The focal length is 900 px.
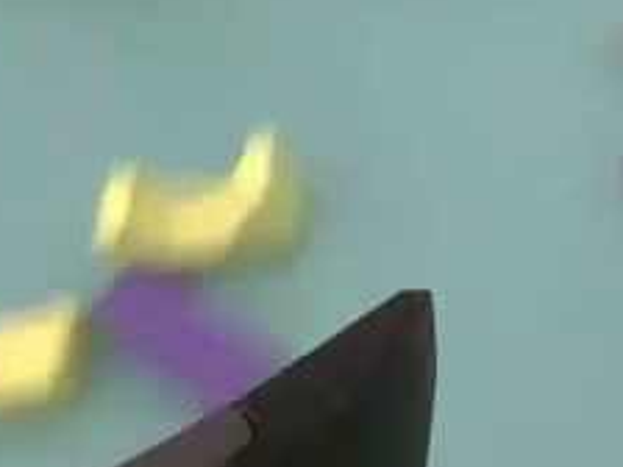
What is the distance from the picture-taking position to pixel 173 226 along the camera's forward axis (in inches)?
13.09

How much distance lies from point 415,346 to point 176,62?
0.339 metres

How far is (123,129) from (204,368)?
14.0 centimetres

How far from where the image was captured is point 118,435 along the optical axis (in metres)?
0.309

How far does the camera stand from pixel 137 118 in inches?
15.66

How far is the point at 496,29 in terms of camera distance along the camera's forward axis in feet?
1.186

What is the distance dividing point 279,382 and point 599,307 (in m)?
0.212

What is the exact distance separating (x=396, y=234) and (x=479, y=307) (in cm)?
4.4

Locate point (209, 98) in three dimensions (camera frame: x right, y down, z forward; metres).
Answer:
(-0.039, -0.056, 0.391)

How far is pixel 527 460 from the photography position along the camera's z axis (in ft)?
0.835

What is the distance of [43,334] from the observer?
12.77 inches

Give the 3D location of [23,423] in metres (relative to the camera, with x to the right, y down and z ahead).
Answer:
(-0.089, 0.061, 0.325)

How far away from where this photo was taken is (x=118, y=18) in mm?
445

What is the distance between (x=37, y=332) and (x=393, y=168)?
129 millimetres

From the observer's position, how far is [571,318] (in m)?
0.274

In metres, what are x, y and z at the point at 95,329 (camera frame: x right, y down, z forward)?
(-0.070, 0.032, 0.339)

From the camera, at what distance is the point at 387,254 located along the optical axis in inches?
12.34
